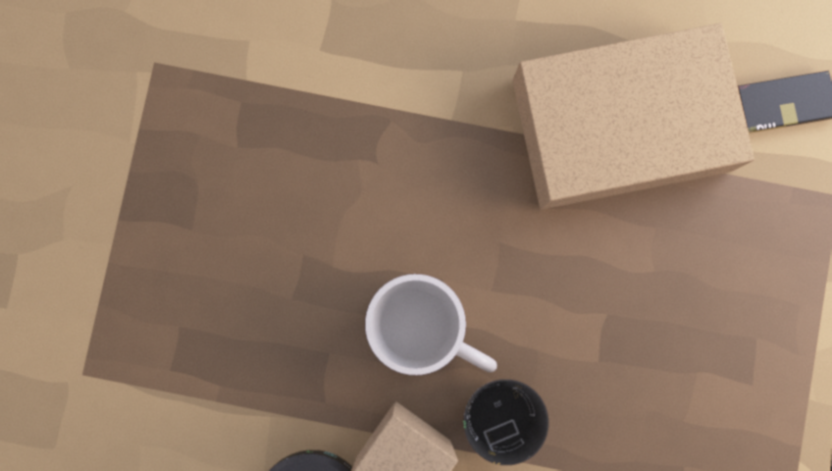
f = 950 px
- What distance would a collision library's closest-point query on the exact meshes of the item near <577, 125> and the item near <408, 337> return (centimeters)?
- 9.8 centimeters
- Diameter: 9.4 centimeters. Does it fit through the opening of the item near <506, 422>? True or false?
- False
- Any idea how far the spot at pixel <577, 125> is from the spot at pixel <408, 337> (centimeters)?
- 20.4 centimeters
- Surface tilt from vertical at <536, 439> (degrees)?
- 6°
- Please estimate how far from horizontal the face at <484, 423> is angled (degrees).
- 0°
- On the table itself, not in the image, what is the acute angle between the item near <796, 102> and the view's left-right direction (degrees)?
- 10°
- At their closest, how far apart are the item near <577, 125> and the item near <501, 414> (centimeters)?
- 13.2 centimeters
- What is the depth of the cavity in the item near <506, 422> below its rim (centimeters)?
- 4.9 centimeters
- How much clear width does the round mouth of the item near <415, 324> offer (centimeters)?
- 6.3 centimeters
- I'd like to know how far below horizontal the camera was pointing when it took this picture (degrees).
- 84°
